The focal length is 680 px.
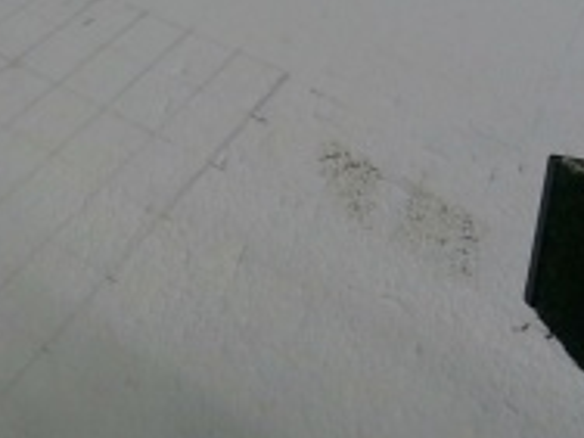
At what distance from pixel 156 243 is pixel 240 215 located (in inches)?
0.97

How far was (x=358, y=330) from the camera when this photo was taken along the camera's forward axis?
0.169 metres

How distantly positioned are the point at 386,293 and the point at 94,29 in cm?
13.4

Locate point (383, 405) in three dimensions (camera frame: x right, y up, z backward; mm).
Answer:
(20, -41, -159)

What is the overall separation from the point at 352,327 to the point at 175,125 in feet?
0.265

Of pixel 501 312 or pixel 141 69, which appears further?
pixel 141 69

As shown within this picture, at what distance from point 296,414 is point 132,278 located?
51 mm

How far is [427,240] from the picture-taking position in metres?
0.189

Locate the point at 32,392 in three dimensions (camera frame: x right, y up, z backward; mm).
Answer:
(-58, -39, -147)

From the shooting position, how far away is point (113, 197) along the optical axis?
183 millimetres

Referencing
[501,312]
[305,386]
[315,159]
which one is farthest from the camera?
[315,159]

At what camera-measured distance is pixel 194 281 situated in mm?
171

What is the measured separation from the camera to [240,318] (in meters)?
0.166

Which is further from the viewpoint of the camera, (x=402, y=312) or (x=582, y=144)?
(x=582, y=144)

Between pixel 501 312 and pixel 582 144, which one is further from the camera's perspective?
pixel 582 144

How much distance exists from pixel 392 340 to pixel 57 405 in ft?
0.260

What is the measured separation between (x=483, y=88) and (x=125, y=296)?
0.451ft

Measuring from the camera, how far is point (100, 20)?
0.752ft

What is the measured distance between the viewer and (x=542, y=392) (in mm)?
167

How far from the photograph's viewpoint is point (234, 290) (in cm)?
17.1

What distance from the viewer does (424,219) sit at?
193 mm

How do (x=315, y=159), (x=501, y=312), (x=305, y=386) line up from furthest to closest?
(x=315, y=159) > (x=501, y=312) > (x=305, y=386)

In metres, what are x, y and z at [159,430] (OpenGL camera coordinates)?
(-0.029, -0.046, -0.147)
